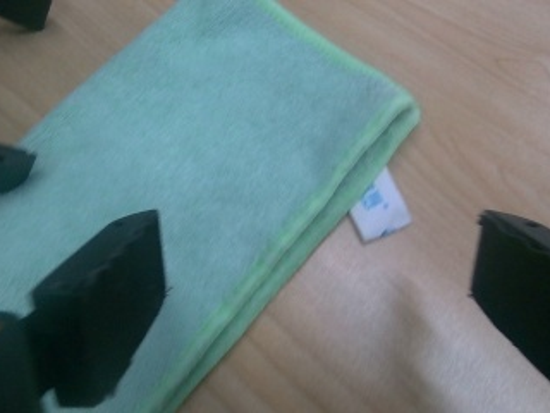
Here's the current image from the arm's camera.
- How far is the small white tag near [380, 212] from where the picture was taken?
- Maybe 141 mm.
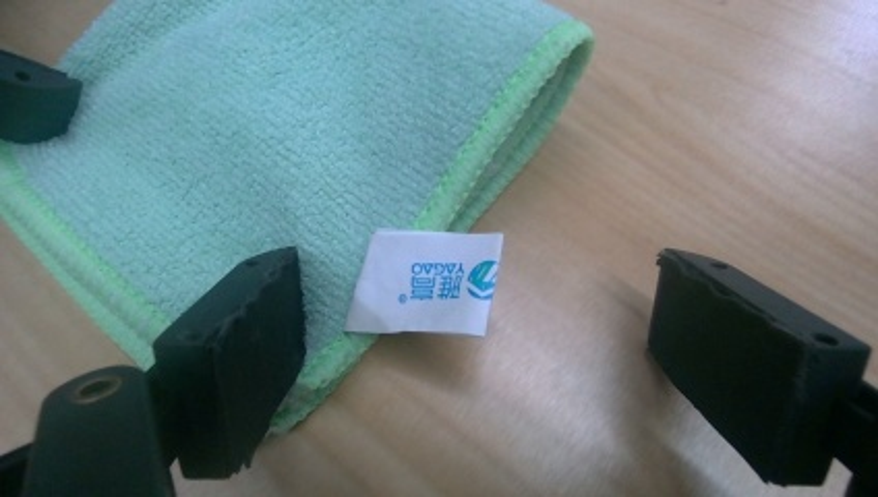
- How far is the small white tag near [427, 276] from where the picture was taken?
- Maybe 84 mm.
